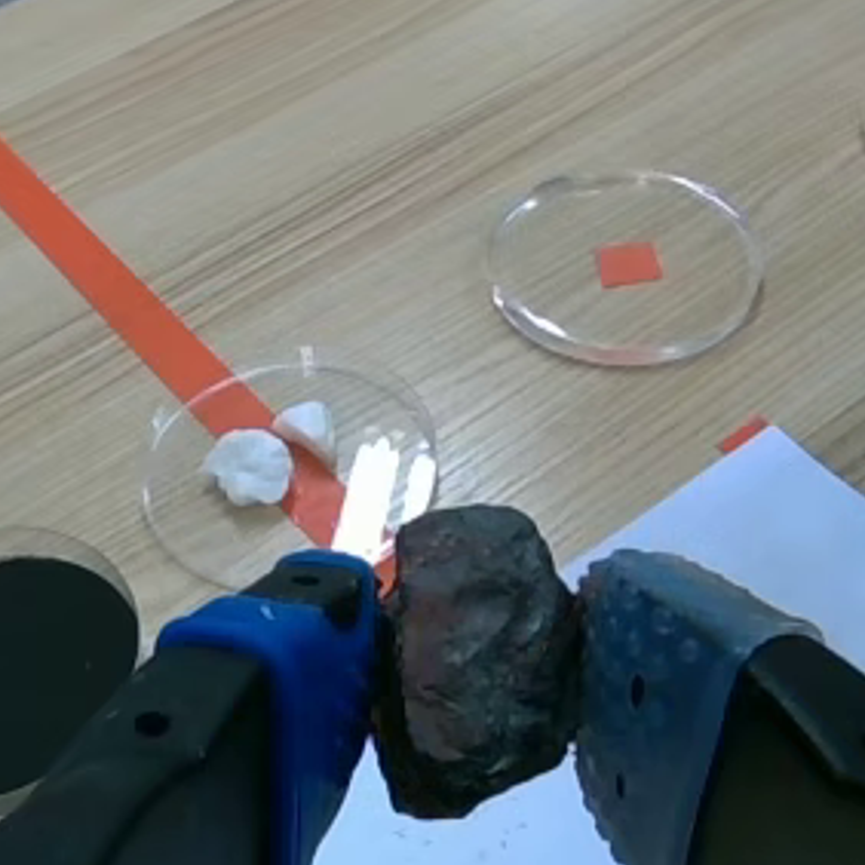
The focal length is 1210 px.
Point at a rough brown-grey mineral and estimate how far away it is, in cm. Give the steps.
Position in the image: (486, 633)
Opposite edges: (385, 657), (574, 670)
Span in pixels = √((574 − 385)² + (670 − 657)²) = 189 px
True span ≈ 2.1 cm
Depth = focal length × true span ÷ span in pixels = 1210 × 2.1 ÷ 189 = 13.4 cm
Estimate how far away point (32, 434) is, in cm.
38.4
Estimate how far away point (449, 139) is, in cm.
45.0
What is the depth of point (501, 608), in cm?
12.8
